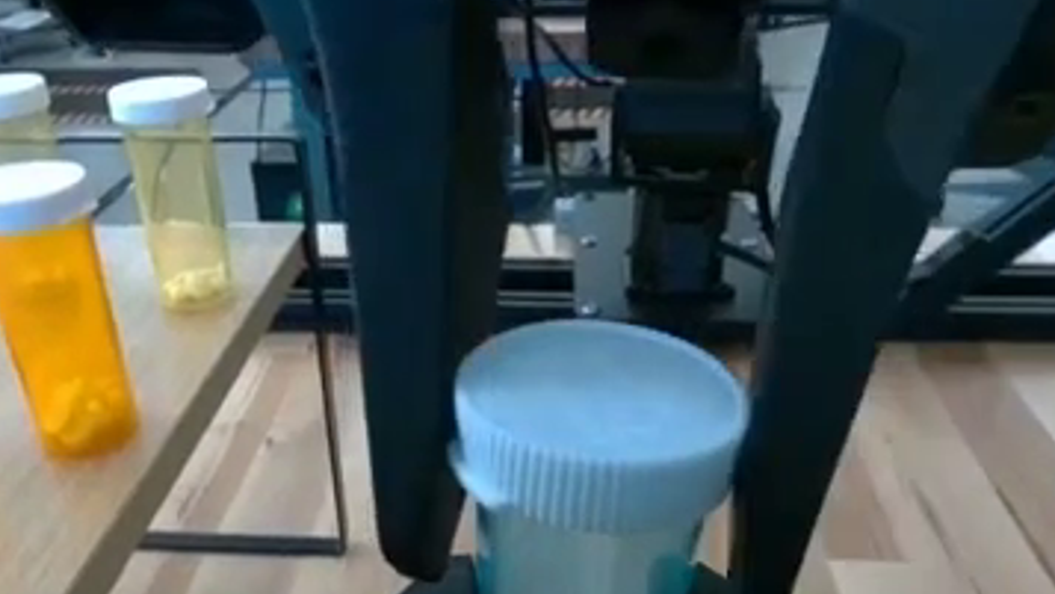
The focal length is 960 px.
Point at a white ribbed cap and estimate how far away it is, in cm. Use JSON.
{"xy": [601, 418], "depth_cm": 8.4}
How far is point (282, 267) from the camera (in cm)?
31.3
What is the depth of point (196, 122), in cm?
26.3
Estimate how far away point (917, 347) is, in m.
0.561
